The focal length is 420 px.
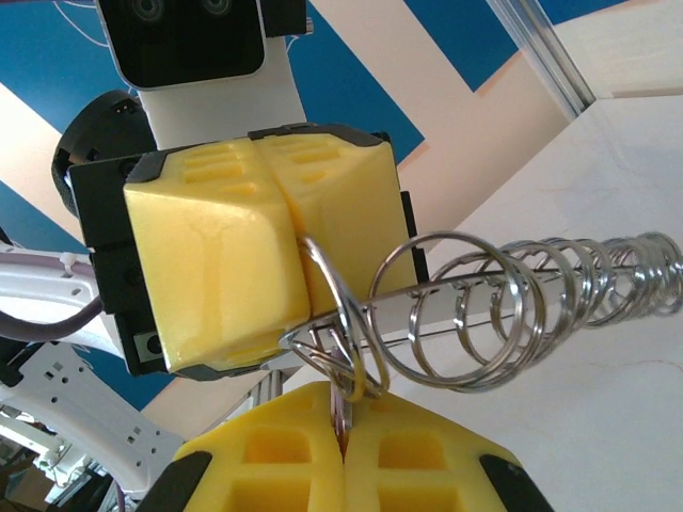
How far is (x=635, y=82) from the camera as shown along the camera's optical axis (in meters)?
0.591

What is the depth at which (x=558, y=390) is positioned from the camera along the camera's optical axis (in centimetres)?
35.9

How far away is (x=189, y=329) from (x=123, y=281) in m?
0.070

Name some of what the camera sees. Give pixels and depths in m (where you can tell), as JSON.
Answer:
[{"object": "thin metal strip", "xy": [342, 410], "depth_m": 0.076}, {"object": "keyring", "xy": [502, 304]}]

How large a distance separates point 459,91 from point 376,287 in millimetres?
715

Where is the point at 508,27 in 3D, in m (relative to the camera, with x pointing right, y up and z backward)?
(0.272, 0.368, -0.668)

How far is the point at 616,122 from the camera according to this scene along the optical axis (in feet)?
1.890

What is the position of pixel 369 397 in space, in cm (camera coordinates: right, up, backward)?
(0.6, -2.8, -8.3)

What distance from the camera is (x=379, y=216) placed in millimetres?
69

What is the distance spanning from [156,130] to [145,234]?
0.073 metres

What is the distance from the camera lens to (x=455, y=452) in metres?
0.064

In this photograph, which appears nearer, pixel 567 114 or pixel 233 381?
pixel 567 114

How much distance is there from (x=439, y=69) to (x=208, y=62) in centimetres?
64.3

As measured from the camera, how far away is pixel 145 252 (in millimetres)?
69

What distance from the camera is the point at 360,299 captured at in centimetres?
6.3

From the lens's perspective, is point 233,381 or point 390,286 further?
point 233,381

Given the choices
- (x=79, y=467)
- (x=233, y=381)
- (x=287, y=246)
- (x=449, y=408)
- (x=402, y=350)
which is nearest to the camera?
(x=287, y=246)

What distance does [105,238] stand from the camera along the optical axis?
0.389ft
